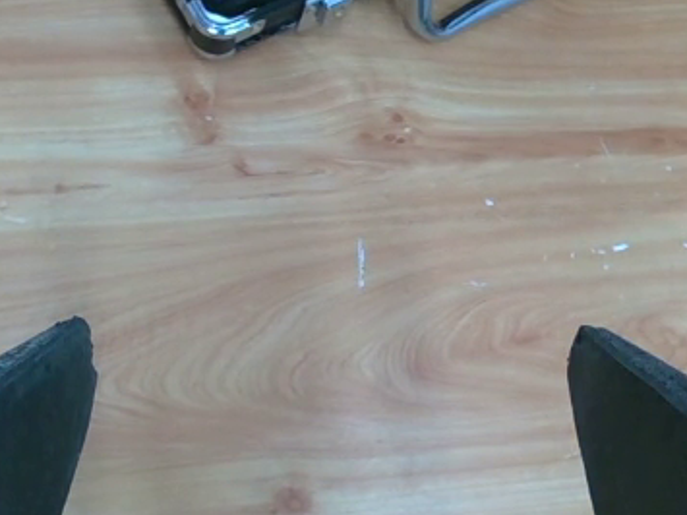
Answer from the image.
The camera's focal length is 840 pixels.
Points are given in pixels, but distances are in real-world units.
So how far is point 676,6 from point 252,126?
~0.248 meters.
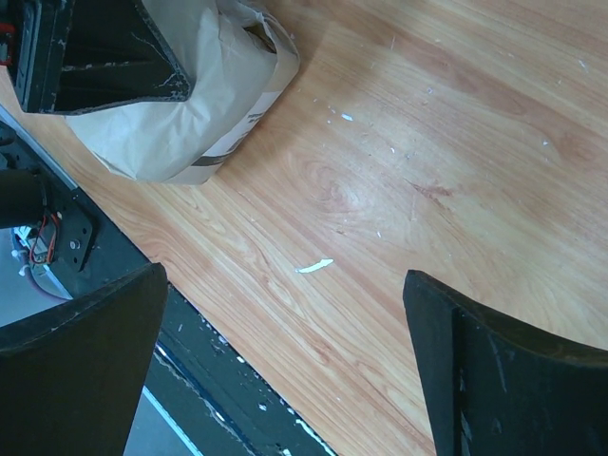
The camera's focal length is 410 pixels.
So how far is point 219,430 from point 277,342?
~0.116 meters.
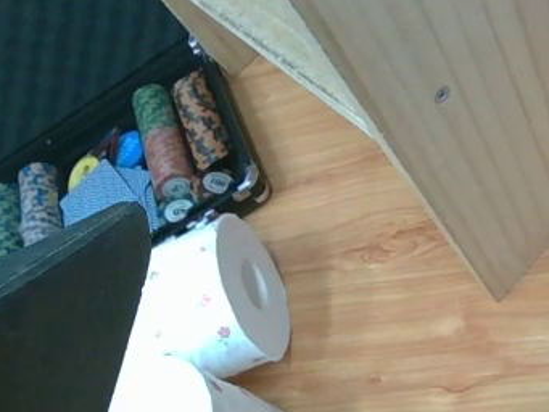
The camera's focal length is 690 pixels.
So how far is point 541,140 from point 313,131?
~0.280 meters.
